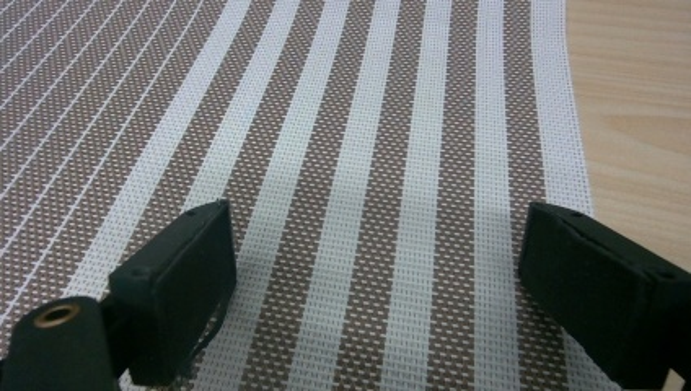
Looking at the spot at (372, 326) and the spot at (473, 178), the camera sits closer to the spot at (372, 326).
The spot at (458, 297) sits 9.7cm from the camera.
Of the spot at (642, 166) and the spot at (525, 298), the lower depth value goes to the spot at (525, 298).
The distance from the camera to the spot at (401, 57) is 14.4cm.
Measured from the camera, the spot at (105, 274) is 10.2cm away.
